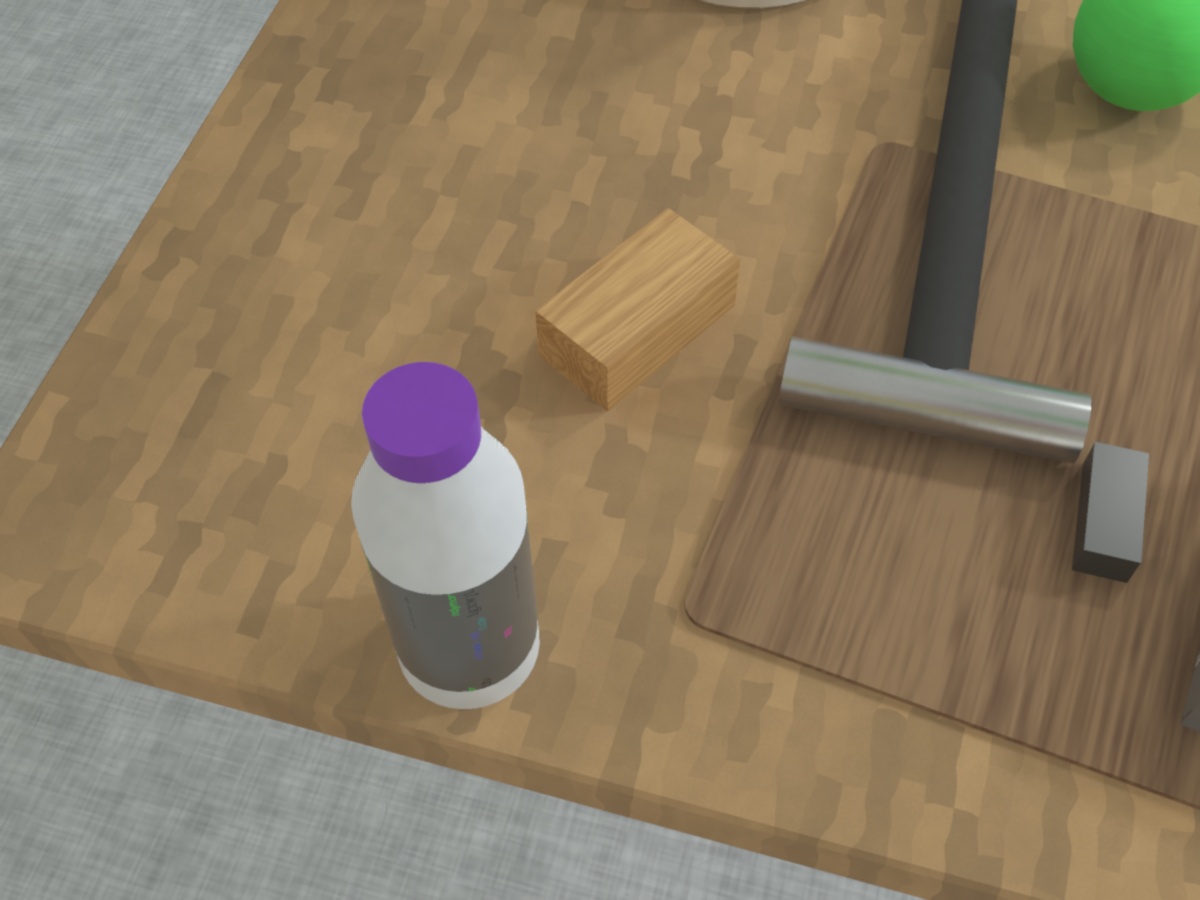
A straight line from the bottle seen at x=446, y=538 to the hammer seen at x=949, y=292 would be 0.25 meters long.
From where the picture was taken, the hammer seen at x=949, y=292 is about 0.52 meters away.
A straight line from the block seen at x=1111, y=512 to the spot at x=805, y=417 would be 0.11 meters long.
